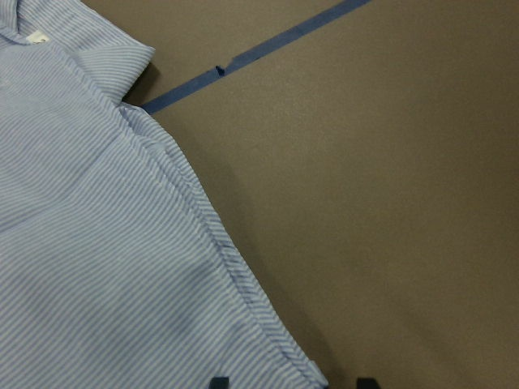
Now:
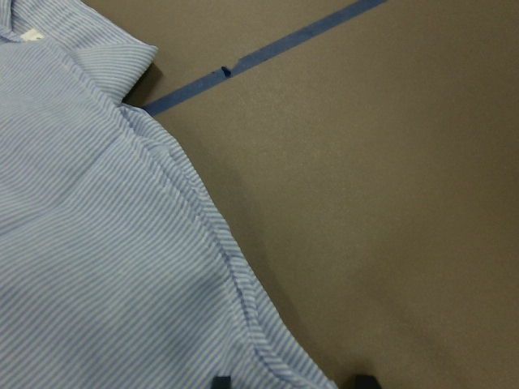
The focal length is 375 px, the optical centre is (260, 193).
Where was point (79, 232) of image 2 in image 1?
[83, 225]
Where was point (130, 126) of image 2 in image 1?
[129, 126]
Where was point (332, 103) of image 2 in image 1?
[320, 100]
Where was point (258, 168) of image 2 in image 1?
[249, 163]
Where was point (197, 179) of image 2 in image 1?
[192, 174]
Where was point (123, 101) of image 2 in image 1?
[123, 100]
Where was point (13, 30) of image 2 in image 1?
[19, 32]
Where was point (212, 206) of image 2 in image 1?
[205, 200]
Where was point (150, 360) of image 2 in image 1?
[148, 340]
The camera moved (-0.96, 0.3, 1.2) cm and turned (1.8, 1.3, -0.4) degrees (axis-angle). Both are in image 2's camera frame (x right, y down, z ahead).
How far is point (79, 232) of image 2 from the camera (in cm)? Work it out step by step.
Match in image 1: (83, 225)
Lens distortion: small
Without the rotation = (83, 225) rotated by (-1.8, -1.3, 0.4) degrees = (72, 236)
Shift in x = 72 - 79 = -7 px, too small to triangulate
Depth by eye ≈ 16.8 cm
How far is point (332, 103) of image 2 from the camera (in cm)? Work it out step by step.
Match in image 1: (320, 100)
Lens distortion: small
Without the rotation = (320, 100) rotated by (-1.8, -1.3, 0.4) degrees = (312, 113)
Shift in x = 312 - 332 = -20 px
Pixels from centre = 312 - 260 = 52 px
Depth = (focal length × move right - pixels from centre × move ahead) / shift = (375 × (-0.96) - 52 × 1.2) / (-20) = (-360 - 62.4) / (-20) = -422.4 / (-20) = 21.1 cm
